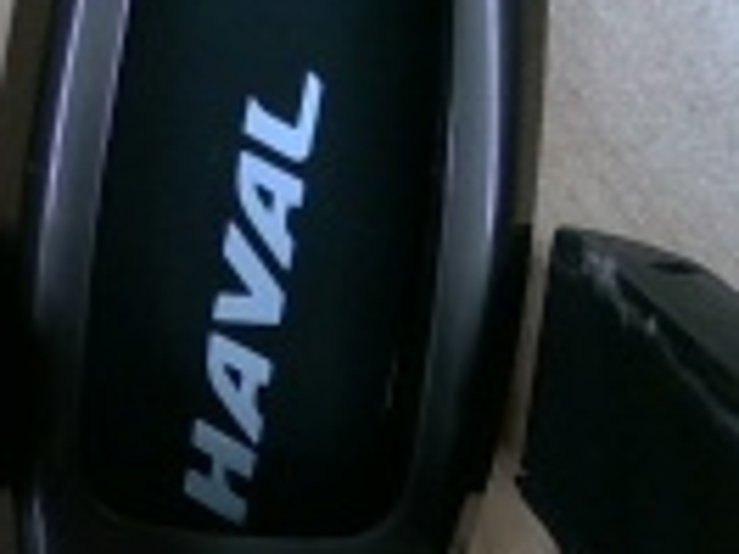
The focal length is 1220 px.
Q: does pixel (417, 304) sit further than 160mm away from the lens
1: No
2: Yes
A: 1: No
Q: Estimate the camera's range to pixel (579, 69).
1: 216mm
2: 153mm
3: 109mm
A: 3: 109mm
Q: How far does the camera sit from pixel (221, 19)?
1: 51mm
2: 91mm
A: 2: 91mm
